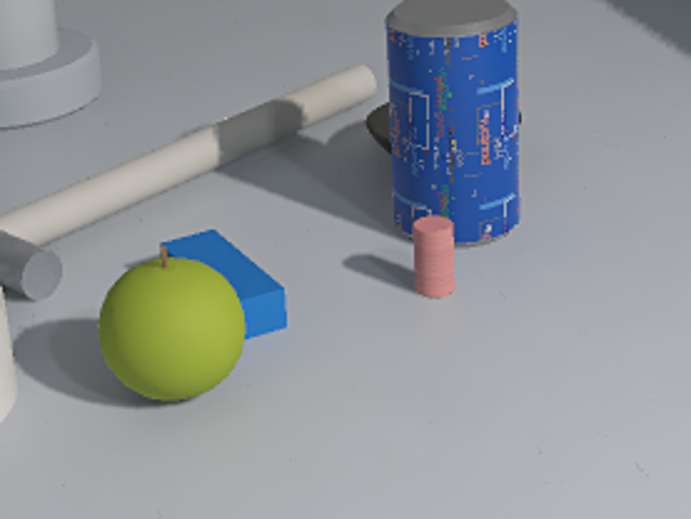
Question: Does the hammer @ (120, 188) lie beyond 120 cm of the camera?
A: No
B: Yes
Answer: A

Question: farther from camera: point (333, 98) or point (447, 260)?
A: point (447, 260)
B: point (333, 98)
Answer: B

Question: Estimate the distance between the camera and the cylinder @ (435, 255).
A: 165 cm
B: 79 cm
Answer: B

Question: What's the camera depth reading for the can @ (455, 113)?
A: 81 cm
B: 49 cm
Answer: A

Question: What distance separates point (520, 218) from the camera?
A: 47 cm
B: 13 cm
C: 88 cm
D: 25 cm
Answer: C

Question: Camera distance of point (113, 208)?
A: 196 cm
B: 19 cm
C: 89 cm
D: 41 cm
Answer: C

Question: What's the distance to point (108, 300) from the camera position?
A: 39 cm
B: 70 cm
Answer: B

